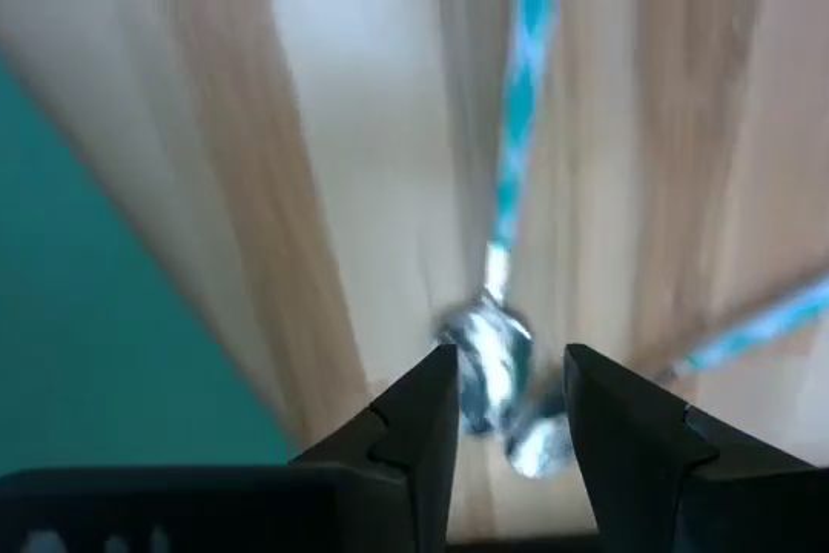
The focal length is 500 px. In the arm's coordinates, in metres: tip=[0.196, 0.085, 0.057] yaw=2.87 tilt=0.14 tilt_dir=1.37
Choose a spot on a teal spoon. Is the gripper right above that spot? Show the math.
Teal spoon: at (501, 309)
Spot straight below the gripper: (495, 248)
Offset right in the image ~ 0.003 m
Offset up in the image ~ -0.024 m
Image right, in the arm's axes = (cos(yaw), sin(yaw)) = (cos(2.87), sin(2.87)) = (-0.963, 0.268)
Image up, in the arm's axes = (-sin(yaw), cos(yaw)) = (-0.268, -0.963)
Move = offset right * image right + offset up * image up = 0.003 * (-0.963, 0.268) + (-0.024) * (-0.268, -0.963) = (0.004, 0.024) m
Target = tip + move = (0.196, 0.085) + (0.004, 0.024) = (0.200, 0.109) m
Length of the move = sqrt(0.004**2 + 0.024**2) = 0.024 m
Lined up (within 0.02 m)? 0.024 >= 0.02, so no
